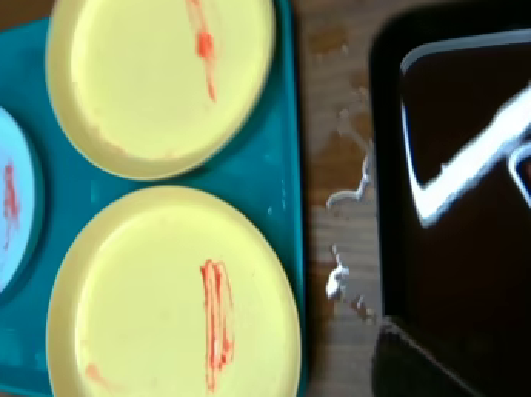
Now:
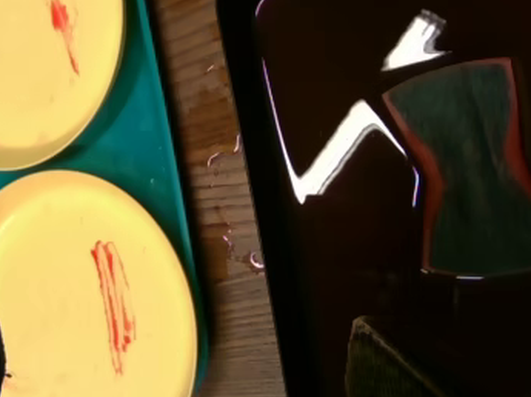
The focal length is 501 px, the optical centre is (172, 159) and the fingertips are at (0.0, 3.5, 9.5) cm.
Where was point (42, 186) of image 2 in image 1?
[162, 199]
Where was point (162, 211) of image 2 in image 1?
[277, 241]
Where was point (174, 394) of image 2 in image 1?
out of view
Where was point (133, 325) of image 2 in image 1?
[231, 346]
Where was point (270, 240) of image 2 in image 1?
[389, 288]
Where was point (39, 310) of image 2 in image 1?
[140, 314]
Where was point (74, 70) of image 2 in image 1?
[211, 96]
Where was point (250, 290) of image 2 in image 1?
[354, 334]
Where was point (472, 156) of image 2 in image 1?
out of view
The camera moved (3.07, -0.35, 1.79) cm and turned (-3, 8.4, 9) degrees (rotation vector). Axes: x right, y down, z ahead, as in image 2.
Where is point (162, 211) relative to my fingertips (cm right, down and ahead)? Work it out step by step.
Same point in image 1: (277, 241)
Lens distortion: small
Corrected for the turn = (277, 241) rotated by (3, -8.4, -9) degrees = (211, 202)
Disparity in x = 211 - 162 = 49 px
Pixels from centre = 211 - 172 = 39 px
Depth = (focal length × move right - pixels from centre × move ahead) / disparity = (501 × 3.07 - 39 × 1.79) / 49 = (1538.07 - 69.81) / 49 = 1468.26 / 49 = 30.0 cm
Right of the camera = (x - centre x) × depth / focal length = (162 - 172) × 30.0 / 501 = -0.6 cm
Down from the camera = (y - centre y) × depth / focal length = (211 - 159) × 30.0 / 501 = 3.1 cm
Offset = (right, down, depth) - fingertips = (-0.6, 3.1, 30.0) - (0.0, 3.5, 9.5) = (-0.6, -0.4, 20.5) cm
Would closing now pinch that exact spot? no
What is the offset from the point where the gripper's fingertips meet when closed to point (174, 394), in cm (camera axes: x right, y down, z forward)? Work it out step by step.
Same point in image 1: out of view, so can't triangulate
Depth ≈ 27.6 cm
Right of the camera ≈ 0.1 cm
Down from the camera ≈ 13.1 cm
Offset = (right, down, depth) - fingertips = (0.1, 13.1, 27.6) - (0.0, 3.5, 9.5) = (0.1, 9.6, 18.1) cm
Would closing now pinch that exact spot? no
